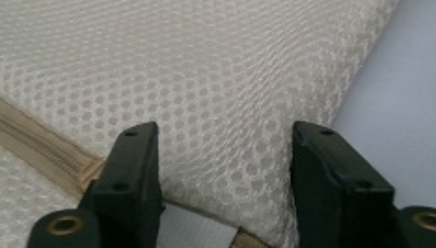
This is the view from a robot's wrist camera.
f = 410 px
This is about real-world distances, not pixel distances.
What distance separates pixel <43, 95> from pixel <269, 170>?
About 0.100 m.

What is the depth value of pixel <341, 181>?
Roughly 0.074 m from the viewpoint.

Quick one: depth of pixel <43, 95>?
Depth: 0.160 m.

Is it the case that pixel <269, 170> is closer to the camera than pixel <263, 79>?
Yes

What's the camera depth reading for pixel <364, 118>?
Looks like 0.137 m.

Please report the distance between the lens and pixel <161, 99>.
Its depth is about 0.154 m.

Please determine how far apart pixel <341, 181> and pixel <364, 118> are.
I get 0.069 m.

How far away from the viewer does pixel <347, 229> sit?
0.073 m, roughly.

